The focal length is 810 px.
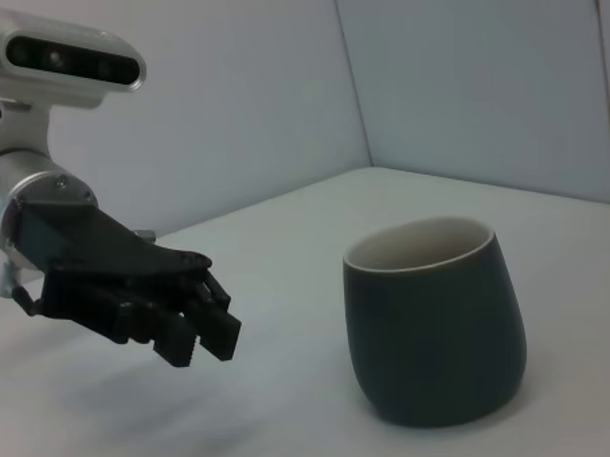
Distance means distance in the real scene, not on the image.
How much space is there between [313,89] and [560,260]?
18.72 inches

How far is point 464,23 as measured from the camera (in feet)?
2.547

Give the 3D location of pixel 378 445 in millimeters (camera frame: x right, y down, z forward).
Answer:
(38, 111, 417)

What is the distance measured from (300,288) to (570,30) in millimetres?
303

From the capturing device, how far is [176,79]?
921 mm

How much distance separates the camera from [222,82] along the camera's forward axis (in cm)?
94.4

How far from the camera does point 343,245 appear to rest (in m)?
0.749

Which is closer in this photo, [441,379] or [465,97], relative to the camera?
[441,379]

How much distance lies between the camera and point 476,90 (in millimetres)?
793

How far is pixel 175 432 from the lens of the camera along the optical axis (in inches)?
18.78

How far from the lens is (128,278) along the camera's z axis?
0.394m

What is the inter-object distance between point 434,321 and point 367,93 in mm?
600

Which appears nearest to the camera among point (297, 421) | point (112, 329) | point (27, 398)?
point (112, 329)

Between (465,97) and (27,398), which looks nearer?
(27,398)

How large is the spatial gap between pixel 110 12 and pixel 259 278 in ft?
1.197

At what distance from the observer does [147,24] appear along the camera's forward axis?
2.943 feet

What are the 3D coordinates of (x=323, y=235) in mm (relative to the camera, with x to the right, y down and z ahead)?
(18, 7, 791)

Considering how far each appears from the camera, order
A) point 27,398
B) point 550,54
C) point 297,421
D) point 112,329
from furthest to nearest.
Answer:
point 550,54
point 27,398
point 297,421
point 112,329

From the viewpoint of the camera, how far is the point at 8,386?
60.2 cm

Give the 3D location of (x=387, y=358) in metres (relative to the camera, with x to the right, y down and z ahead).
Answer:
(0.043, 0.068, 0.426)

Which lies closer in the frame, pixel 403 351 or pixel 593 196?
pixel 403 351

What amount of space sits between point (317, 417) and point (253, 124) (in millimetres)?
565

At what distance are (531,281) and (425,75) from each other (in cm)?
35.2
